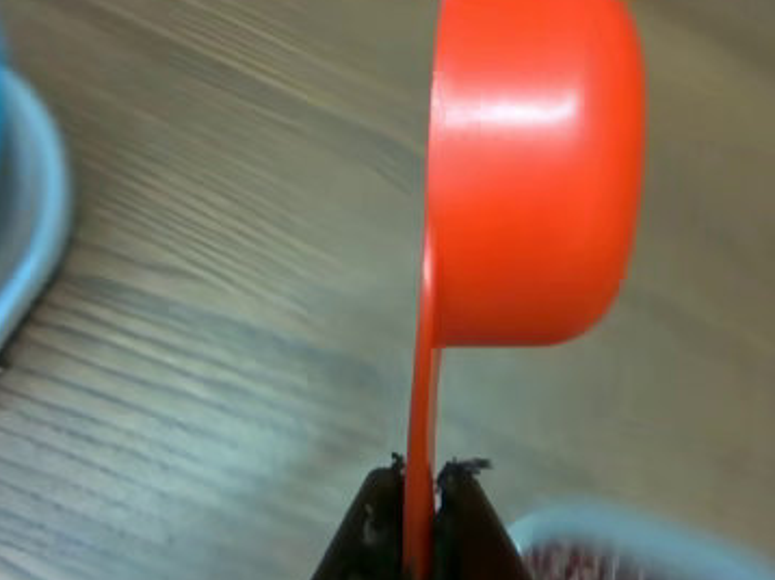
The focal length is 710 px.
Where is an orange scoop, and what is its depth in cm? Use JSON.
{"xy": [535, 137], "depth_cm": 9.1}
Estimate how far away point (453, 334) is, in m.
0.101
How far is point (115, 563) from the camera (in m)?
0.256
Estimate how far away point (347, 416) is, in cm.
28.9
